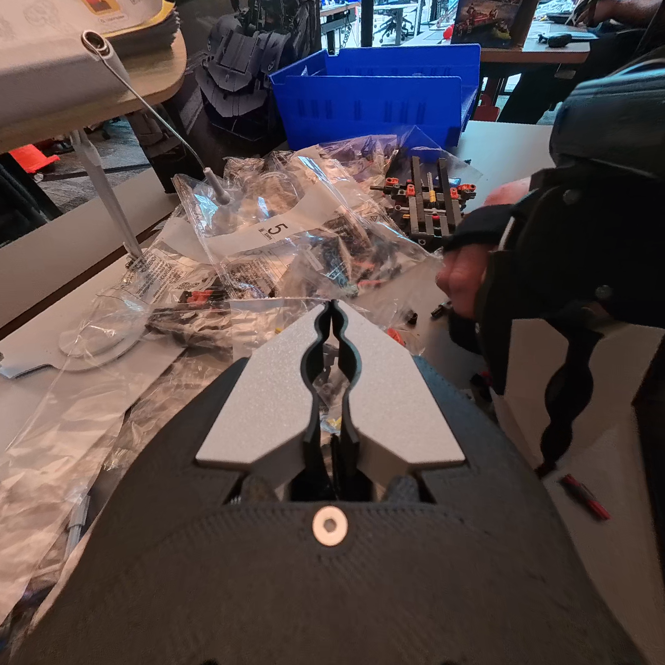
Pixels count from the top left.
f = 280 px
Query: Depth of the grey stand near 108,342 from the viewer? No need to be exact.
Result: Approx. 0.24 m.
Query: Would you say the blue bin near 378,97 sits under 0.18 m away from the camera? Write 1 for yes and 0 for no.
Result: 0
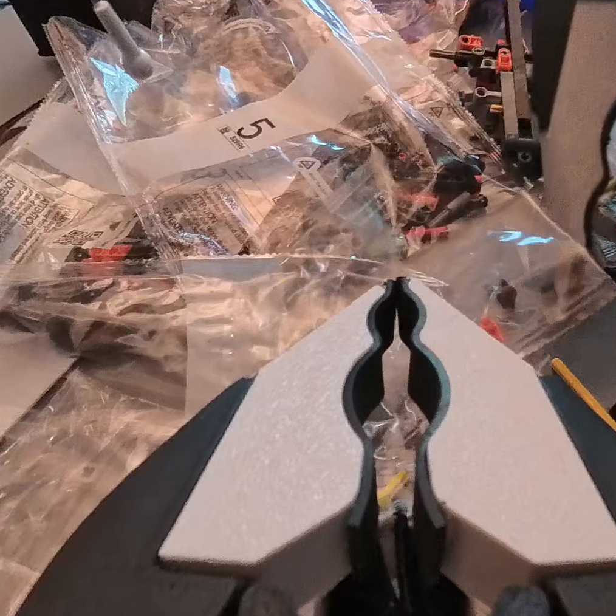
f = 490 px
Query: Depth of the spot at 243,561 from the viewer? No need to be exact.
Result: Approx. 0.06 m.
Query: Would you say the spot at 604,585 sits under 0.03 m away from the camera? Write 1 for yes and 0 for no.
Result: 0
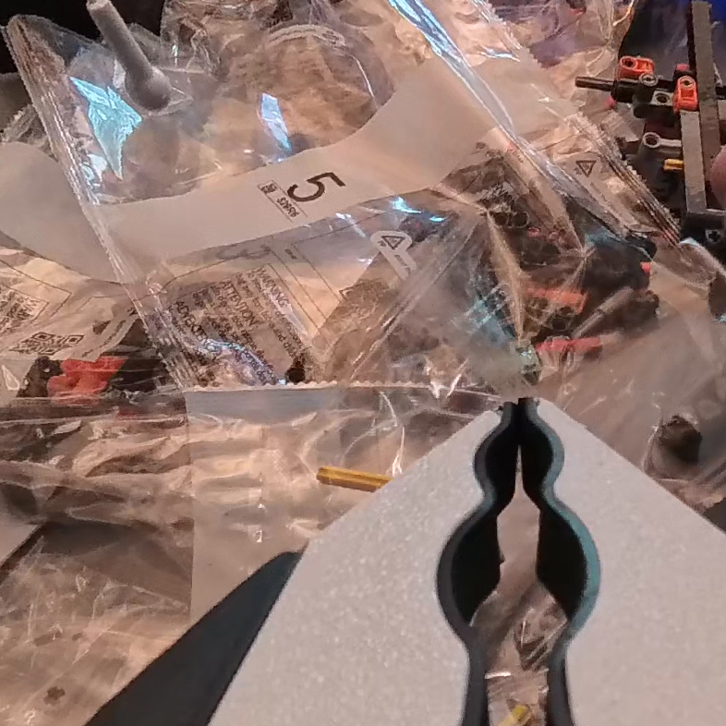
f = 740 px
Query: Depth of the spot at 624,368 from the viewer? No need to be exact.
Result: Approx. 0.24 m.
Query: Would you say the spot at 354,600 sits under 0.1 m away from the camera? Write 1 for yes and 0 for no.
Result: 1
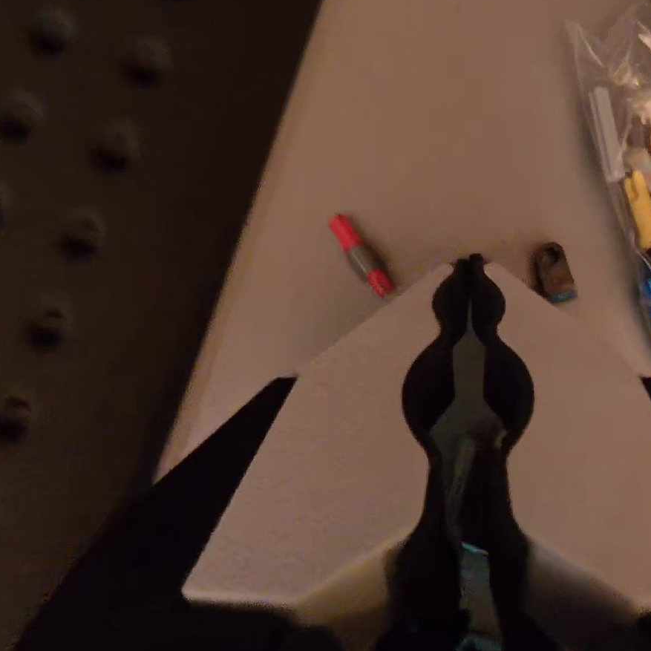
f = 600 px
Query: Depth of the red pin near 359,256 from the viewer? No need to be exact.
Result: Approx. 0.15 m.
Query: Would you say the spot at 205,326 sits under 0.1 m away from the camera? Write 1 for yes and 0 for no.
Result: 0
